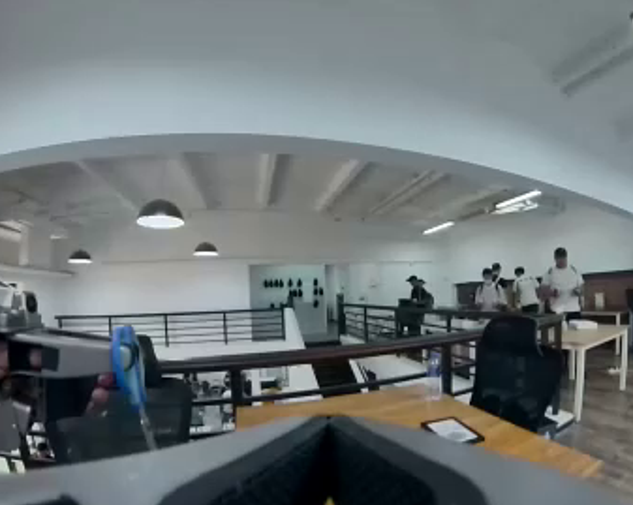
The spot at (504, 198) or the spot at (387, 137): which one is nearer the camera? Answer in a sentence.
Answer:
Pretty sure it's the spot at (387, 137).
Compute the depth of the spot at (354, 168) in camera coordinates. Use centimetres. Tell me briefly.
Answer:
About 471 centimetres from the camera.
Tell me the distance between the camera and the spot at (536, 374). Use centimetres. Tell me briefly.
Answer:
Roughly 94 centimetres from the viewpoint.
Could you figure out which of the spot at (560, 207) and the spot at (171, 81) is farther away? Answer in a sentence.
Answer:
The spot at (560, 207) is deeper.
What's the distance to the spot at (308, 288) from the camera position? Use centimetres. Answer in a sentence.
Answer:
The camera is 634 centimetres from the spot at (308, 288).
